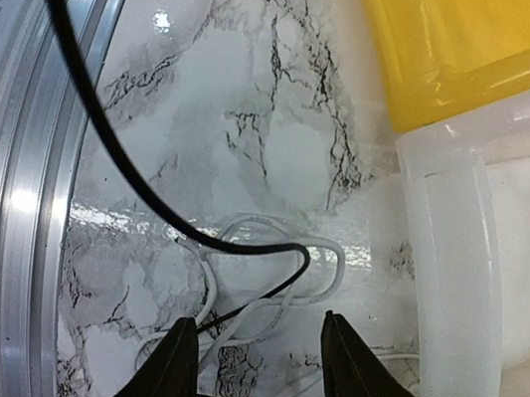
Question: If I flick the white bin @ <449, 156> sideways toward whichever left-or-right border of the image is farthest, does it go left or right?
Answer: left

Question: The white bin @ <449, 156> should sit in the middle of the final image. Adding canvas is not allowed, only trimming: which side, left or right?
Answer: left

